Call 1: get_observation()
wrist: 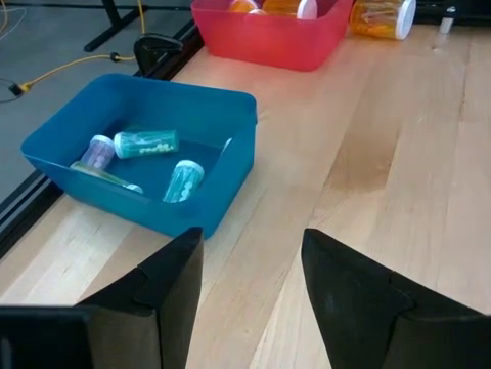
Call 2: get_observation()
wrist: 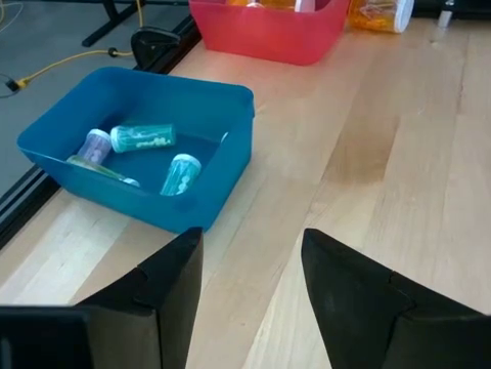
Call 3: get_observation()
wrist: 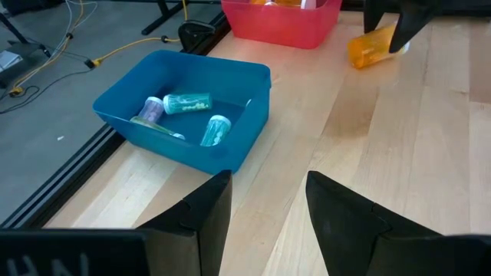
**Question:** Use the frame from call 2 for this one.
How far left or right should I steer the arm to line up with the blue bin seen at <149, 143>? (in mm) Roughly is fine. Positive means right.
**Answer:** -87

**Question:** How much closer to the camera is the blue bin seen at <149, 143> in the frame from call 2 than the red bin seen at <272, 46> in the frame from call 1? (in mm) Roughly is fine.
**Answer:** 73

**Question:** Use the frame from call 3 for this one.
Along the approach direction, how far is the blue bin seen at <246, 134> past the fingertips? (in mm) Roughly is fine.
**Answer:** 154

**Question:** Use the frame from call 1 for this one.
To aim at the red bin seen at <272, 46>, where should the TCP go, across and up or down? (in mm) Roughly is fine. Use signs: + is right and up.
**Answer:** [50, 80]

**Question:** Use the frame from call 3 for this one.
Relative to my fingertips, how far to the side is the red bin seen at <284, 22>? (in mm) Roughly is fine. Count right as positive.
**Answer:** 47

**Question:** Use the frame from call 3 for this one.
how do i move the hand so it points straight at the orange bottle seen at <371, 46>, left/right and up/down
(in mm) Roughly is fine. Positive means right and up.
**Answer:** [158, 60]

